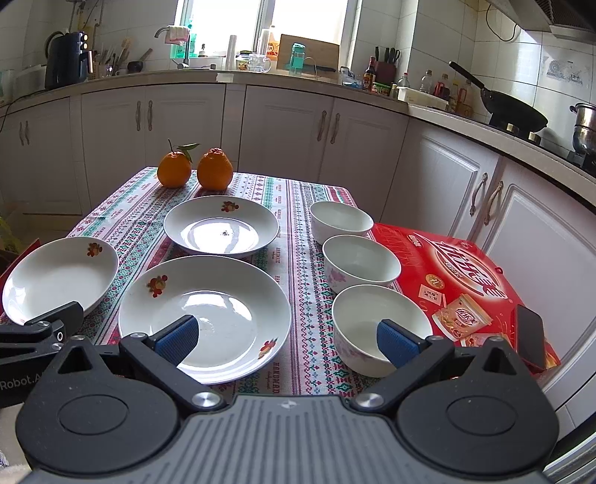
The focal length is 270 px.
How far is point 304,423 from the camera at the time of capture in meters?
0.050

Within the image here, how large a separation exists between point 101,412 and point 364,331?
299mm

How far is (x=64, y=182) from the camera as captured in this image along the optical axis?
112.1 cm

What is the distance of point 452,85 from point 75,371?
1772 millimetres

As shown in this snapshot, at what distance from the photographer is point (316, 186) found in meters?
0.709

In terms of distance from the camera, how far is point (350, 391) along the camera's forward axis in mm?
245

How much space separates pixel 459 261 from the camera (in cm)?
52.2

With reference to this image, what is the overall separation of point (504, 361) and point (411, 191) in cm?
119.5

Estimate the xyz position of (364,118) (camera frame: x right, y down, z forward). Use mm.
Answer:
(341, -616, 1111)

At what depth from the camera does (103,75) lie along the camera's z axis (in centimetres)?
101.5

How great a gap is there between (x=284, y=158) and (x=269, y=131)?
141 mm

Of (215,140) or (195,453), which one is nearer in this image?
(195,453)

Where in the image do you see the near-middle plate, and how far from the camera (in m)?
(209, 312), 0.301 m

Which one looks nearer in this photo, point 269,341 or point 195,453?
point 195,453

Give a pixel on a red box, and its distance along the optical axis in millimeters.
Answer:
[457, 283], 455 millimeters

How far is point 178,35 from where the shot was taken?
1.038 m

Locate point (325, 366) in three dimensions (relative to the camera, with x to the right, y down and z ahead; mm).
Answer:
(38, 114, 270)

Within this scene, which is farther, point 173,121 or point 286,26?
point 286,26

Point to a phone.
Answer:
[530,342]

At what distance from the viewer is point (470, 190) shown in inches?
28.76
